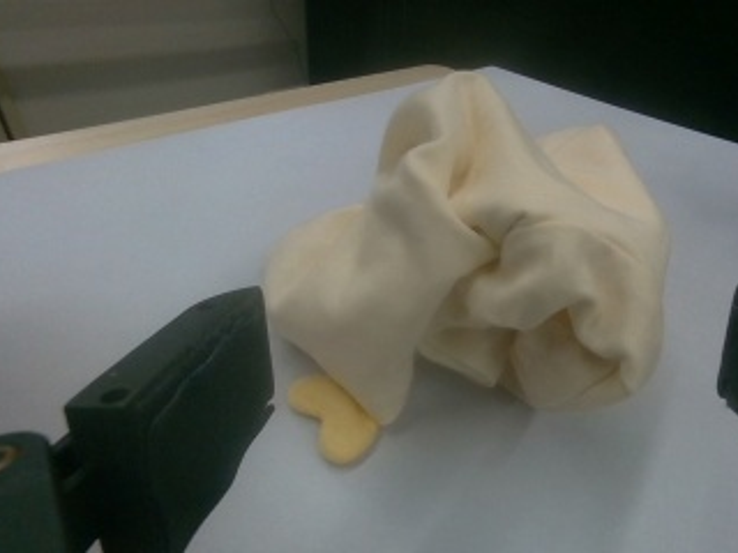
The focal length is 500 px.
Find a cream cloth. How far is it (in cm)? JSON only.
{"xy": [476, 247], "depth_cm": 16.1}
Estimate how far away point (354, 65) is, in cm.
152.1
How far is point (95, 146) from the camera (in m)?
0.412
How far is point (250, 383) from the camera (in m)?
0.077
